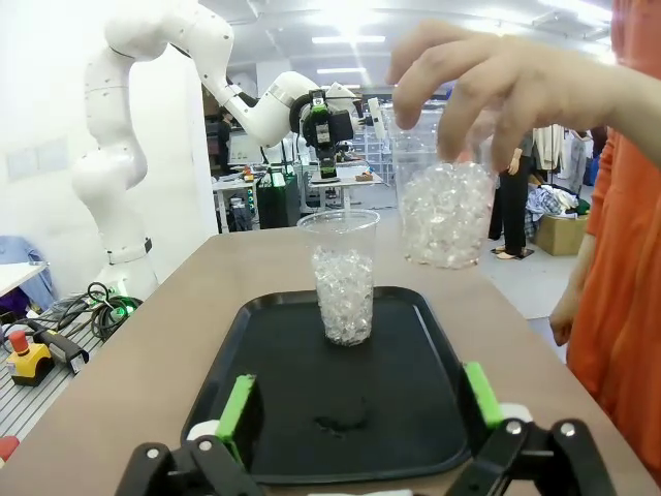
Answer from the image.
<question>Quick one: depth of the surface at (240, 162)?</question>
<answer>3.469 meters</answer>
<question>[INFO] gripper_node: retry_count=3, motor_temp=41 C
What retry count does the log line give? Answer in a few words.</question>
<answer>3 retries</answer>
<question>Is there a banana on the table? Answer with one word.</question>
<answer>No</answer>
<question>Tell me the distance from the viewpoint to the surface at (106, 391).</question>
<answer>0.359 meters</answer>
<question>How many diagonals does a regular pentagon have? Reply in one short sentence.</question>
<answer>A regular pentagon has five diagonals.</answer>
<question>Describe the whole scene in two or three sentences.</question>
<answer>A clear plastic cup filled with small transparent pieces stands on a black tray on a brown table, while a person in orange holds a similar cup beside it. A white robot arm is mounted on the left, and the green-and-black fingers of a gripper show at the bottom. Behind them is a bright workspace with tables, equipment and hanging clothes.</answer>
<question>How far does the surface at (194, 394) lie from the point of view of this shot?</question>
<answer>0.355 meters</answer>
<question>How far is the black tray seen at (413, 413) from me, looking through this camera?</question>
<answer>0.301 meters</answer>
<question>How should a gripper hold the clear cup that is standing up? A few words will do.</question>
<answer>Gently by the sides, kept upright</answer>
